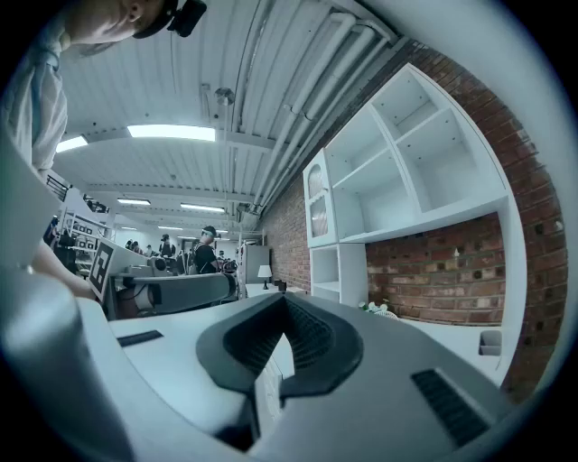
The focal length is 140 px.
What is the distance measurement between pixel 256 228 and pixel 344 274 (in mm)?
3589

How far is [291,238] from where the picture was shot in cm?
208.5

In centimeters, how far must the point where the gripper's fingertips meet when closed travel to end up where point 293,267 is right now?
190.4

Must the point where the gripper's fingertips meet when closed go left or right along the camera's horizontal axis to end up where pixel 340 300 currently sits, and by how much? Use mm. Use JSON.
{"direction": "right", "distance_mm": 277}

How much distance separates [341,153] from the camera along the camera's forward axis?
2.782 ft

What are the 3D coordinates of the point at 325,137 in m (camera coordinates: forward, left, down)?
(1.337, -0.422, -1.013)

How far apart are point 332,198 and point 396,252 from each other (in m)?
0.478

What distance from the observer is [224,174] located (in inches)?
100.85

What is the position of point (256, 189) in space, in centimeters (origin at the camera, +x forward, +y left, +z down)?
(316.6, 76.4, -93.7)

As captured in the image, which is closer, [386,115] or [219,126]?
[386,115]

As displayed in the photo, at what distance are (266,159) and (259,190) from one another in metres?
0.633

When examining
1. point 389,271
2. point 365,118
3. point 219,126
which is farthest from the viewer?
point 219,126

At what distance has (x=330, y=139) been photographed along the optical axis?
124.9 cm

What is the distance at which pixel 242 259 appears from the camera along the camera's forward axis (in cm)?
274.7

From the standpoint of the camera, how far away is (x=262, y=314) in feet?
0.265

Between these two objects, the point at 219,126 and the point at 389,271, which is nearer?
the point at 389,271

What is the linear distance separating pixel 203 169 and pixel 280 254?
2230mm

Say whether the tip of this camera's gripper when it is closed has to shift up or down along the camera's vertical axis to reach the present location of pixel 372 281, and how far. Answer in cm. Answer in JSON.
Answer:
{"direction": "down", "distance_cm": 29.0}

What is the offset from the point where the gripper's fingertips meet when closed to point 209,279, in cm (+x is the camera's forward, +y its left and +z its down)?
(0.5, 6.5, -0.5)

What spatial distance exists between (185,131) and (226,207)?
261.1cm

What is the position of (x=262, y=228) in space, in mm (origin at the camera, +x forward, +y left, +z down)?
(3819, 722, 23)

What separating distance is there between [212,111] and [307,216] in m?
1.730

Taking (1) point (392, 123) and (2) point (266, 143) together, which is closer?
(1) point (392, 123)

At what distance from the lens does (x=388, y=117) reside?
498mm

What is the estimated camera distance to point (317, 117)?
3.770ft

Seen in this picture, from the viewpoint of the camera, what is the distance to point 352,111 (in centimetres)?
93.5

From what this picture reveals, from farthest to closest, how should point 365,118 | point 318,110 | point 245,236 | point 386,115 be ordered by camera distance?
point 245,236, point 318,110, point 365,118, point 386,115
